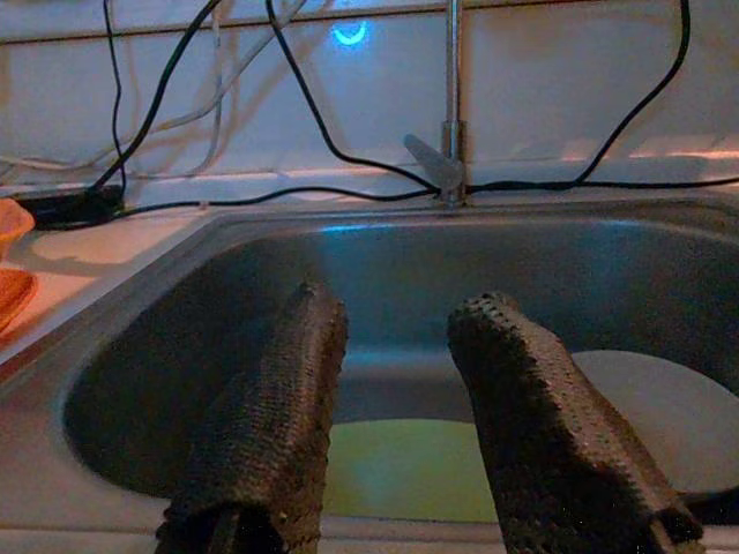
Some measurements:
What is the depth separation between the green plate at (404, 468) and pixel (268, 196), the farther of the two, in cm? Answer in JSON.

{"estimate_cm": 17.4}

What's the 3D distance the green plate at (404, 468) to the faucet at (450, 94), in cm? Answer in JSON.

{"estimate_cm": 35.8}

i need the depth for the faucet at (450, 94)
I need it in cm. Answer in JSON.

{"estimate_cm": 47.8}

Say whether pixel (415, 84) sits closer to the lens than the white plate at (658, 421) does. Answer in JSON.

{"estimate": false}

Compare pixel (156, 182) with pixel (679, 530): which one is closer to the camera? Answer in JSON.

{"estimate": "pixel (679, 530)"}

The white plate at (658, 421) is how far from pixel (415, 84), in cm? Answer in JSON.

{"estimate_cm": 38.3}

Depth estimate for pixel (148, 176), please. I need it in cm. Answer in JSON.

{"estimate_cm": 55.3}

